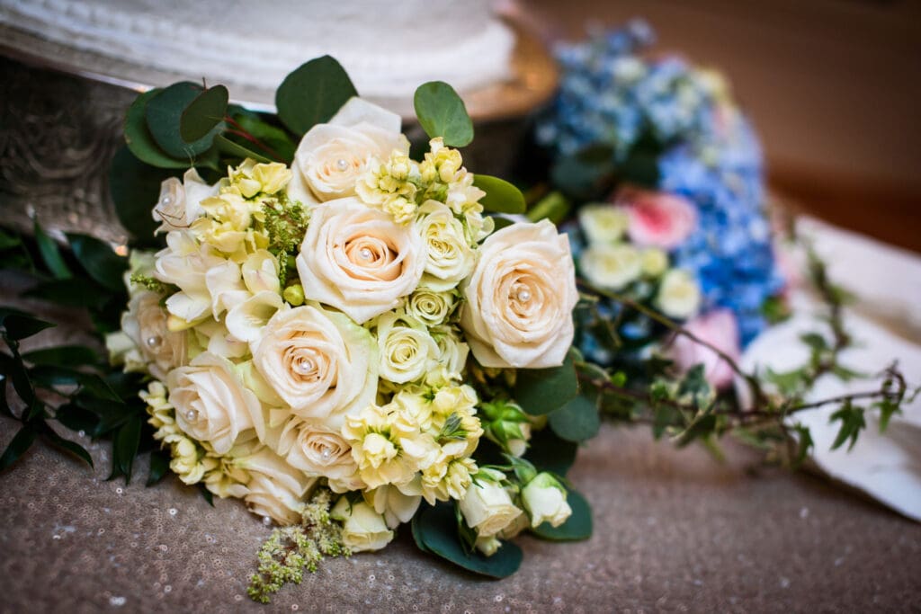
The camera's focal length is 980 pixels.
Along the camera's viewing axis, the green leaf at (451, 547) is 44.2cm out.
In this photo, of the blush rose bloom at (522, 298) and the pink rose at (715, 336), the more distant one is the pink rose.
To grasp the blush rose bloom at (522, 298), the gripper must open about 6.2cm.
